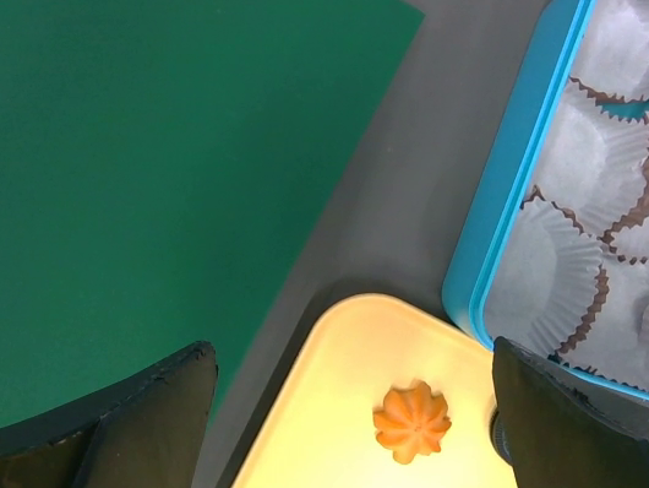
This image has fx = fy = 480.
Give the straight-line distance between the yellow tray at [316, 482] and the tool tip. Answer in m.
0.154
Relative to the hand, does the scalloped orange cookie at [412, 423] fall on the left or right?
right
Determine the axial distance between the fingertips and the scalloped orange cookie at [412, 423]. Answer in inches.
1.2
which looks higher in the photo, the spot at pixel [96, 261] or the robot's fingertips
the spot at pixel [96, 261]
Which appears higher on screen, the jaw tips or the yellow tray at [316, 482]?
the jaw tips
